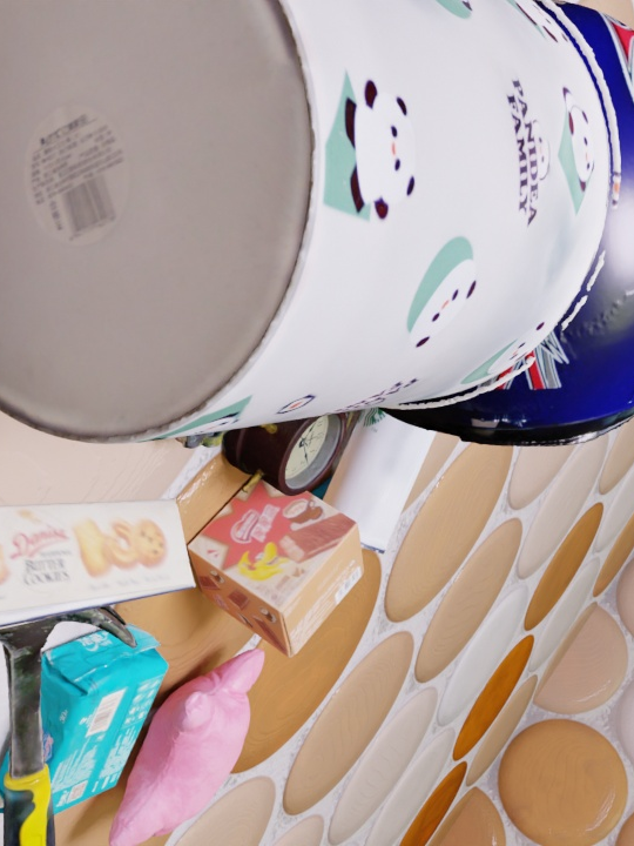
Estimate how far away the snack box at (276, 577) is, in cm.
82.5
